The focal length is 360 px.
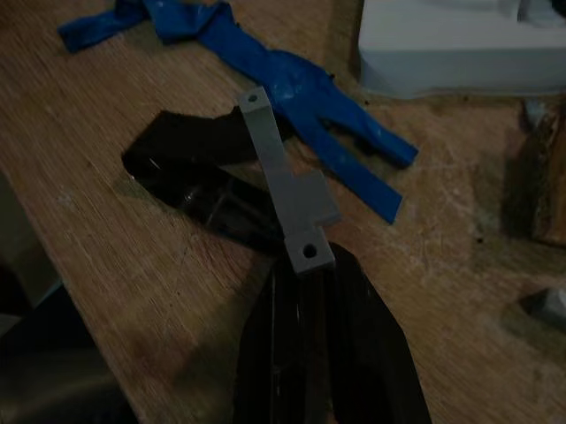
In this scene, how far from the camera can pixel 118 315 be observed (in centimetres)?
12.4

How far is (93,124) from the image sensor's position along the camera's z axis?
0.554 ft

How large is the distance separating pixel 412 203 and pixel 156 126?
103 mm

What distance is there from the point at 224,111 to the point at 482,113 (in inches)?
4.04

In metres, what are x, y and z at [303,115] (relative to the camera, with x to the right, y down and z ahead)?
(0.009, -0.036, 0.142)

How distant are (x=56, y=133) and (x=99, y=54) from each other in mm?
54

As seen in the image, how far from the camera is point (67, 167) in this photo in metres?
0.159

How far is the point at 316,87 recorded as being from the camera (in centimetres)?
14.7

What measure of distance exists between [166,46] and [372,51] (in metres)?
0.110

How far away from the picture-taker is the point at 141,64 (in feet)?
0.602

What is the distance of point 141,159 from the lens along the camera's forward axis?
139 millimetres

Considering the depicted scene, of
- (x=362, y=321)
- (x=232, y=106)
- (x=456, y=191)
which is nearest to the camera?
(x=362, y=321)

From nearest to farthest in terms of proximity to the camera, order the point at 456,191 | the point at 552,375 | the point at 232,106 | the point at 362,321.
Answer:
the point at 362,321 < the point at 552,375 < the point at 456,191 < the point at 232,106

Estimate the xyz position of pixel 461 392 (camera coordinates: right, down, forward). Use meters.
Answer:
(0.049, 0.050, 0.096)

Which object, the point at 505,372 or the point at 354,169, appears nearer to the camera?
the point at 505,372

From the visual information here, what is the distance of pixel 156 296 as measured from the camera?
12.4 cm

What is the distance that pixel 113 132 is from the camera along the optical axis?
0.538 ft

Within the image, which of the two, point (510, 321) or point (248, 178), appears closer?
point (510, 321)

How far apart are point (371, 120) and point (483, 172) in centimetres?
4.3

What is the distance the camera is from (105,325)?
0.123 meters

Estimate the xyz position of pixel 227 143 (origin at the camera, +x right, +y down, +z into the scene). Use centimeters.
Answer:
(-2.0, -2.4, 13.9)

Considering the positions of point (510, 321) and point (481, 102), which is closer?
point (510, 321)

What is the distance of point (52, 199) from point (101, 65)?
0.080 m
